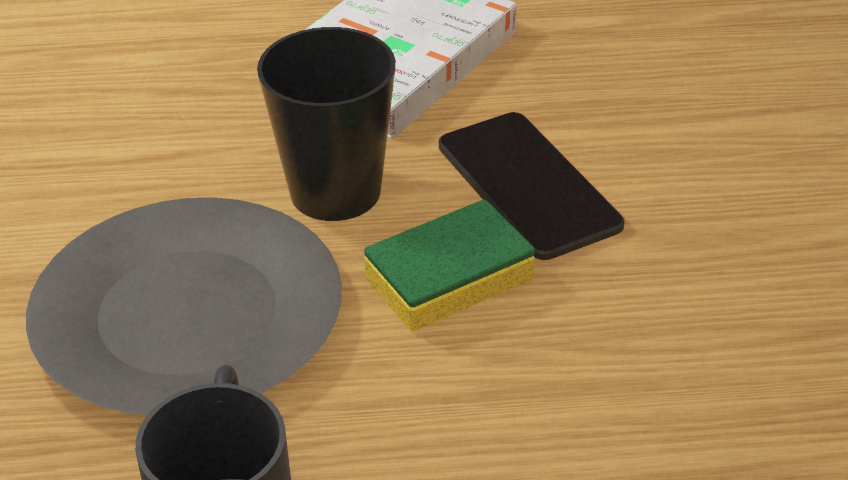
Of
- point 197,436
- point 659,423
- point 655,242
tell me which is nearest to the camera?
point 197,436

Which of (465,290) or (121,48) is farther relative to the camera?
(121,48)

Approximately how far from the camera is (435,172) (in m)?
1.039

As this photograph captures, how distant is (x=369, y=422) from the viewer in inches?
33.95

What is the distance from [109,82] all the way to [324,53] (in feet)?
0.725

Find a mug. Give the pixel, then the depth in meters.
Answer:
(214, 435), 0.801 meters

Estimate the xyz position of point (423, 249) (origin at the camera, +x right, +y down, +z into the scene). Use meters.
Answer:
(0.000, 0.006, 0.936)

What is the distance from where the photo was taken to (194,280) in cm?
95.1

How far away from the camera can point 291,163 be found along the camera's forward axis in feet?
3.189

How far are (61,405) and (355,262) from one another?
21.3cm

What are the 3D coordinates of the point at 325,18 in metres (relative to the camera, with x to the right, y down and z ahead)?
(-0.077, -0.174, 1.142)

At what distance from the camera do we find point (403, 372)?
892 mm

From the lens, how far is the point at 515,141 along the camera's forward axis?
105.1 centimetres

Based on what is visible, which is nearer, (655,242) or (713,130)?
(655,242)

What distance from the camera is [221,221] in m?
0.984

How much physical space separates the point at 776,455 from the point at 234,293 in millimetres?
353

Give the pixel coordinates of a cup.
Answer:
(334, 134)

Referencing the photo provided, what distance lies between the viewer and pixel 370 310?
93.4cm

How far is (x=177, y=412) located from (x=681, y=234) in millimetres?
382
